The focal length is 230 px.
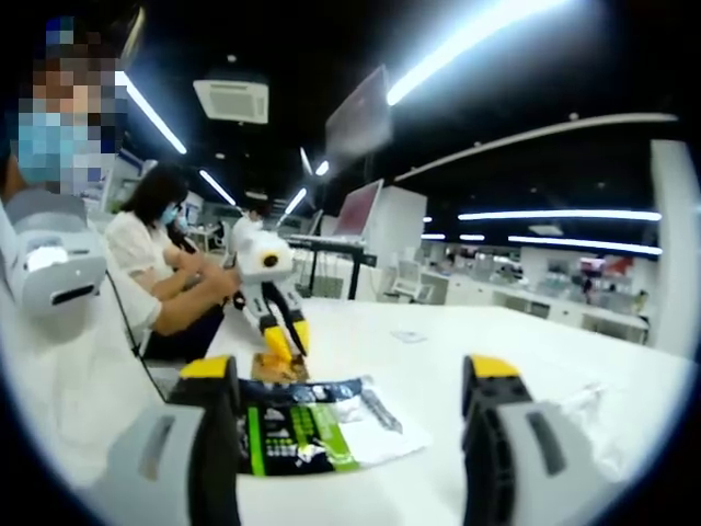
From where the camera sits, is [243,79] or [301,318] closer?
[301,318]

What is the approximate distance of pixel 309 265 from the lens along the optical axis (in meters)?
1.763

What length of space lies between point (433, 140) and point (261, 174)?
3688mm

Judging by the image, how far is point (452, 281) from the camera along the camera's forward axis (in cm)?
282.5

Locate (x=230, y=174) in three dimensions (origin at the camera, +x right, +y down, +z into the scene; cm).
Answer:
(-283.9, -204.3, 470.9)

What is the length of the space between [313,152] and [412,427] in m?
4.043

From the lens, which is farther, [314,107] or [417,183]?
[417,183]

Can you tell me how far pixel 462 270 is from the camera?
428.7cm

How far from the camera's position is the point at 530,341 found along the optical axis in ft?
1.377

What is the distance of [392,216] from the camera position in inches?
168.79

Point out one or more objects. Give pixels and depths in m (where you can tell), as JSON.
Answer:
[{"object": "seated person", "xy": [144, 274]}, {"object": "pouch", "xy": [312, 427], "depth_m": 0.144}, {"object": "sachet", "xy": [280, 367], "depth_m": 0.236}]

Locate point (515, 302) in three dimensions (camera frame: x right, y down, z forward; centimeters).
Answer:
(209.3, 54.3, 228.9)

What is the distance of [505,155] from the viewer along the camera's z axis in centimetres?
261.1

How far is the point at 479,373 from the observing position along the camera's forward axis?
8.3cm

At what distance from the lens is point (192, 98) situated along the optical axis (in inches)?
75.83

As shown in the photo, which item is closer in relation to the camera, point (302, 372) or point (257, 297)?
point (302, 372)

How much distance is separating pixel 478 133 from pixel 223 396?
11.215ft

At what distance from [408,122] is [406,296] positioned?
8.005 ft
